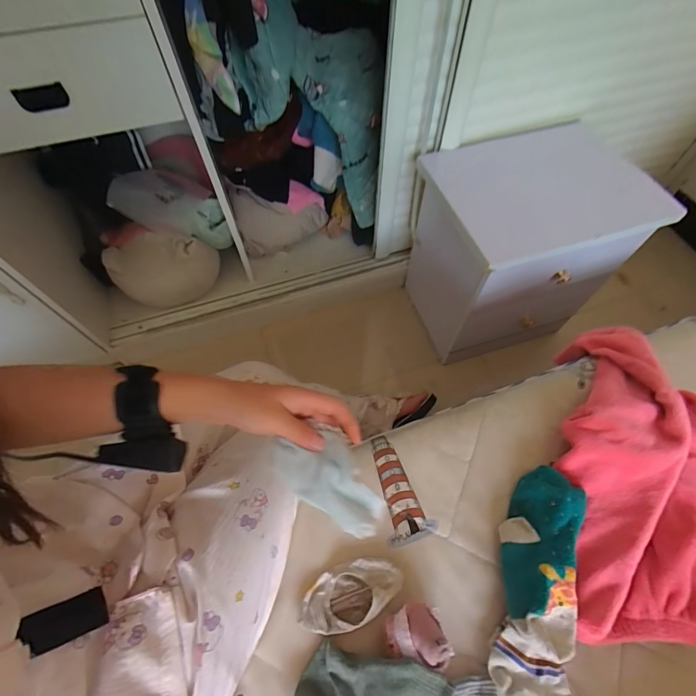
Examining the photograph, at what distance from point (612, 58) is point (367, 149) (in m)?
0.553

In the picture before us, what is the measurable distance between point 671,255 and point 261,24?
1.452 metres

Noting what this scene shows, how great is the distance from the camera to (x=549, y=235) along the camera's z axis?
0.810 m

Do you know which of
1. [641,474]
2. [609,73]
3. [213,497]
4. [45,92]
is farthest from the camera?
[609,73]

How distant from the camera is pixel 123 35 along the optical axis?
54.1cm

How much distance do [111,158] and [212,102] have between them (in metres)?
0.314

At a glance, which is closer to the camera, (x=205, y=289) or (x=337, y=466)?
(x=337, y=466)

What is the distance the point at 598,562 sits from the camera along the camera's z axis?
43.7 cm

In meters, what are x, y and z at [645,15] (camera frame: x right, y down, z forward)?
(0.591, -0.660, 0.723)

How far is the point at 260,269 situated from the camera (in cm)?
108.6

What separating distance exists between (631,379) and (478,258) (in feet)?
1.582

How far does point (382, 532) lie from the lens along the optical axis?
0.478m

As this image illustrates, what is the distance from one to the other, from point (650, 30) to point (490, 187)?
437 millimetres

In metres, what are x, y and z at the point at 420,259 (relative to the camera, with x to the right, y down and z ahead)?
(0.211, -0.257, 1.060)

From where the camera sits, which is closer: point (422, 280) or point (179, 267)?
point (179, 267)

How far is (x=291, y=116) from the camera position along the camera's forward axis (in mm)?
907

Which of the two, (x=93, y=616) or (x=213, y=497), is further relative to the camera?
(x=213, y=497)

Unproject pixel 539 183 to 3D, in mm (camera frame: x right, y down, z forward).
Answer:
(412, -353, 781)

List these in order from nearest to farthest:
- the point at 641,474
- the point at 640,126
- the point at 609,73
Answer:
the point at 641,474 < the point at 609,73 < the point at 640,126

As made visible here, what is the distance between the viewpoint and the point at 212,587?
356 mm

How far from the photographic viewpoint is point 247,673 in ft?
1.374

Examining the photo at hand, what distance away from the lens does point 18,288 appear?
28.66 inches

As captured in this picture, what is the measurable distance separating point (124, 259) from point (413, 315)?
0.854 meters
